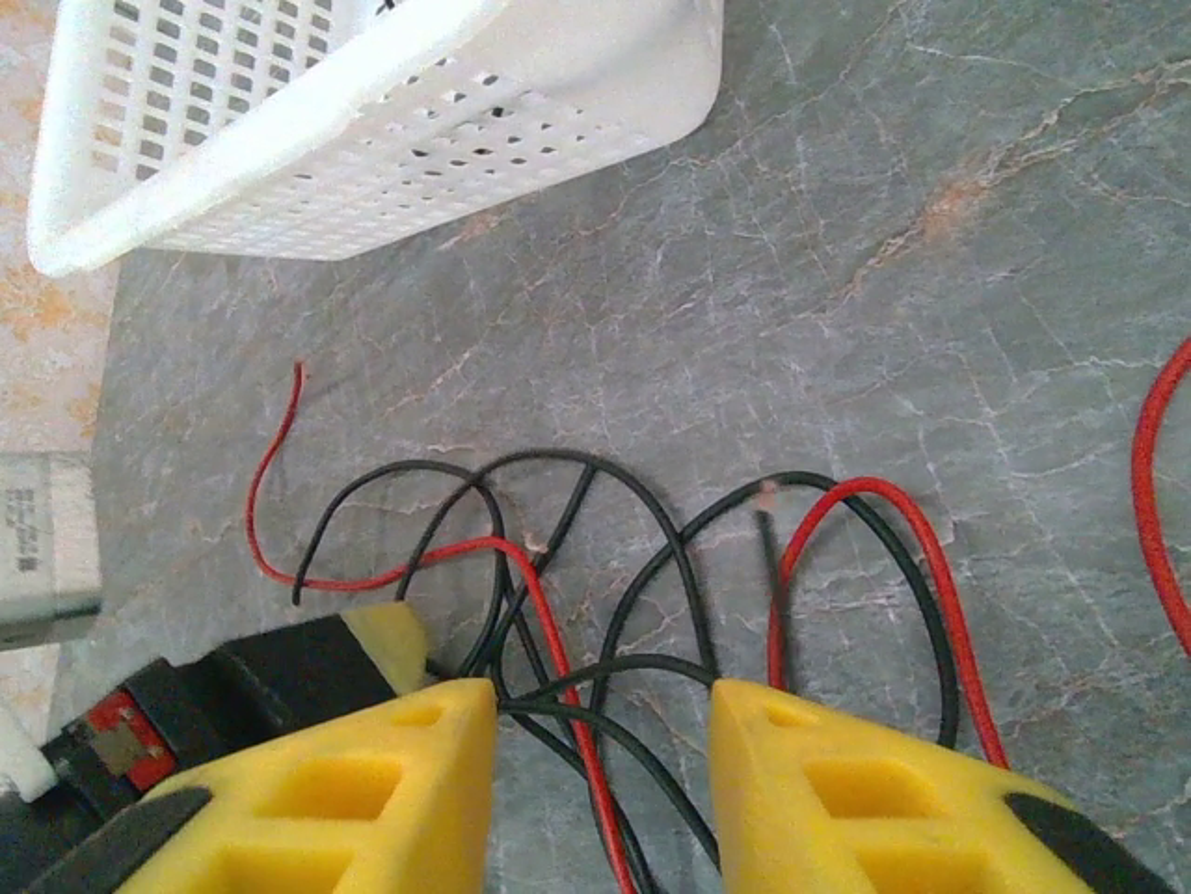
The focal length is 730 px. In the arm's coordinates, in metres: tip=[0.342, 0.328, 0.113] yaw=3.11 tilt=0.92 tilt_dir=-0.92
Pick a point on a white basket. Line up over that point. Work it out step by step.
White basket: at (274, 129)
Going straight down, the gripper lands at: (866, 665)
Offset right in the image ≈ -0.072 m
Offset up in the image ≈ 0.109 m
Image right, in the arm's axes = (cos(yaw), sin(yaw)) = (cos(3.11), sin(3.11)) = (-1.000, 0.032)
Image up, in the arm's axes = (-sin(yaw), cos(yaw)) = (-0.032, -1.000)
Move = offset right · image right + offset up · image up = -0.072 · (-1.000, 0.032) + 0.109 · (-0.032, -1.000) = (0.069, -0.111) m
Target = tip + move = (0.342, 0.328) + (0.069, -0.111) = (0.411, 0.217) m
Distance to move = √(0.069² + (-0.111)²) = 0.131 m
Already lined up (within 0.02 m)? 0.131 ≥ 0.02, so no
